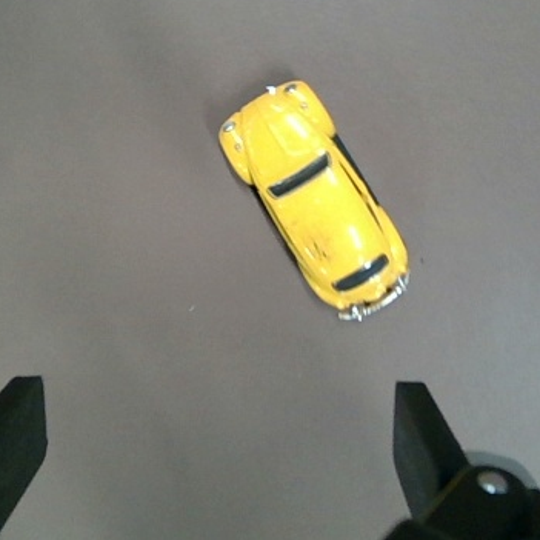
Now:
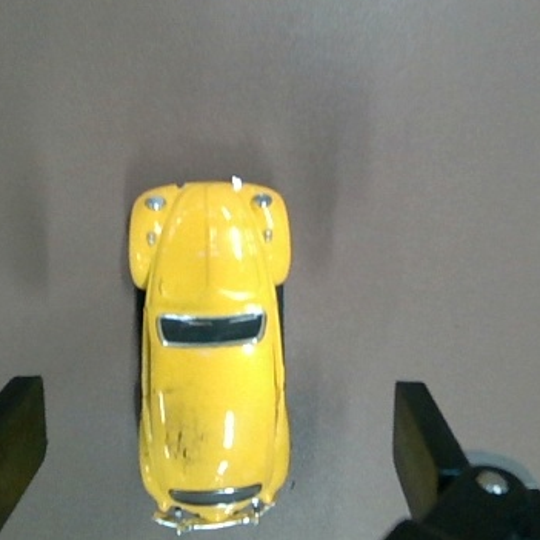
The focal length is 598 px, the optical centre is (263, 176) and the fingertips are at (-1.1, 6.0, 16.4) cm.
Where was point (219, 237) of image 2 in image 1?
[277, 127]
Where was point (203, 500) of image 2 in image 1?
[357, 281]
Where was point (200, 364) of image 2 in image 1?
[303, 198]
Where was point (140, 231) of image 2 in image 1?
[230, 148]
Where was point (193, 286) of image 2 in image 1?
[277, 160]
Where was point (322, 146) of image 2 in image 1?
[315, 35]
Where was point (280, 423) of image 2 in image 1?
[377, 212]
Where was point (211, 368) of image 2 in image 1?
[311, 197]
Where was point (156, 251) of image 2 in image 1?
[245, 153]
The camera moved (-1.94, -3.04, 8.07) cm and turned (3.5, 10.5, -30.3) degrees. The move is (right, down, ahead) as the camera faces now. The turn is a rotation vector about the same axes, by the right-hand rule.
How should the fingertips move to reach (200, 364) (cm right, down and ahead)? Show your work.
Match in image 1: (303, 198)
Lens distortion: small
With the camera's turn undone = (303, 198) rotated by (-3.5, -10.5, 30.3) degrees = (172, 222)
Disparity in y = 222 - 364 = -142 px
Pixels from centre = 222 - 176 = 46 px
Depth = (focal length * move down - pixels from centre * move ahead) / disparity = (598 * (-3.04) - 46 * 8.07) / (-142) = (-1817.92 - 371.22) / (-142) = -2189.14 / (-142) = 15.4 cm
Right of the camera = (x - centre x) * depth / focal length = (200 - 263) * 15.4 / 598 = -1.6 cm
Down from the camera = (y - centre y) * depth / focal length = (364 - 176) * 15.4 / 598 = 4.8 cm
From the fingertips = (right, down, depth) - fingertips = (-1.6, 4.8, 15.4) - (-1.1, 6.0, 16.4) = (-0.5, -1.2, -1.0) cm
Between the fingers? maybe
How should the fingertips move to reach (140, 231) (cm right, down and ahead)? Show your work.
Match in image 1: (230, 148)
Lens distortion: small
With the camera's turn undone = (230, 148) rotated by (-3.5, -10.5, 30.3) degrees = (133, 141)
Disparity in y = 141 - 231 = -90 px
Pixels from centre = 141 - 176 = -35 px
Depth = (focal length * move down - pixels from centre * move ahead) / disparity = (598 * (-3.04) - (-35) * 8.07) / (-90) = (-1817.92 - (-282.45)) / (-90) = -1535.47 / (-90) = 17.1 cm
Right of the camera = (x - centre x) * depth / focal length = (140 - 263) * 17.1 / 598 = -3.5 cm
Down from the camera = (y - centre y) * depth / focal length = (231 - 176) * 17.1 / 598 = 1.6 cm
From the fingertips = (right, down, depth) - fingertips = (-3.5, 1.6, 17.1) - (-1.1, 6.0, 16.4) = (-2.4, -4.4, 0.7) cm
Between the fingers? no
